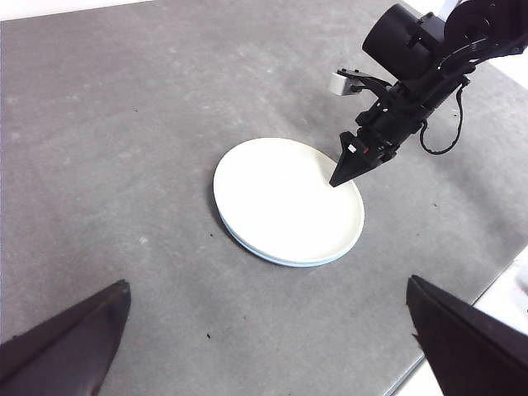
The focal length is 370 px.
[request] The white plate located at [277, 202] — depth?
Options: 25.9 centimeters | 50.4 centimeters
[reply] 50.4 centimeters
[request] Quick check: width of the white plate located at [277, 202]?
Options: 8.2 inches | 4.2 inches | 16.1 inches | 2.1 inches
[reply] 8.2 inches
